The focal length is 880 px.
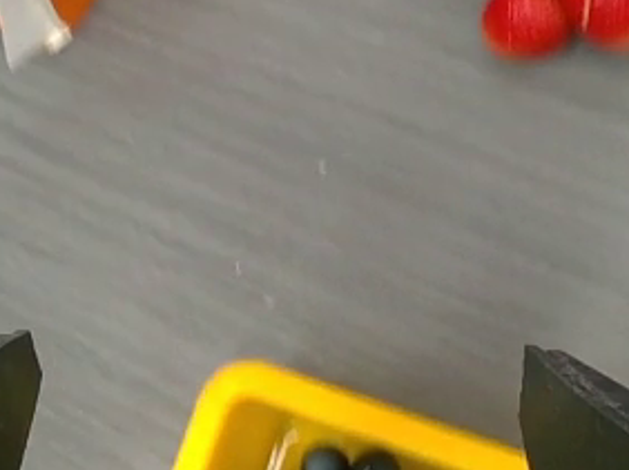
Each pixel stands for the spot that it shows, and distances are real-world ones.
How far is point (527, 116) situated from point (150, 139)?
0.171m

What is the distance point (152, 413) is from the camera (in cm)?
37.3

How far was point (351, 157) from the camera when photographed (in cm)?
38.6

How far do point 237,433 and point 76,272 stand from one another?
131 mm

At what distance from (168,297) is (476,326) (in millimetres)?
134

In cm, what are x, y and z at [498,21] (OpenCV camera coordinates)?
(7.5, -8.7, 36.0)

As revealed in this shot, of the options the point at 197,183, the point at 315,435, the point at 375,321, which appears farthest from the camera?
the point at 197,183

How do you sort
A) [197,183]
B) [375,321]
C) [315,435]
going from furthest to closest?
[197,183], [375,321], [315,435]

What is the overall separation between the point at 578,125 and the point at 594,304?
76 mm

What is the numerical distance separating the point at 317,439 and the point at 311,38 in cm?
18.5

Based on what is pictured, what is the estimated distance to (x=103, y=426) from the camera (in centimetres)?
37.6

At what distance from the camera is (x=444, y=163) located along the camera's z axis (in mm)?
377

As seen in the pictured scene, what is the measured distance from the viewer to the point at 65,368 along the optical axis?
38.7 cm

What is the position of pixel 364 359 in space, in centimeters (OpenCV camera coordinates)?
(2.0, 5.2, 36.0)

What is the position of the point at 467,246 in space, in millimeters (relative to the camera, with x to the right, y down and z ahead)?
(63, 5, 365)

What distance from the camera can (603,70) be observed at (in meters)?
0.373

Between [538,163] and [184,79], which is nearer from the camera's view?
[538,163]

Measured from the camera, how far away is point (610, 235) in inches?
13.92

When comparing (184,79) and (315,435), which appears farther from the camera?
(184,79)

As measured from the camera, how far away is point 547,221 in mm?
360

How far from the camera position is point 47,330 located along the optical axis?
395 mm
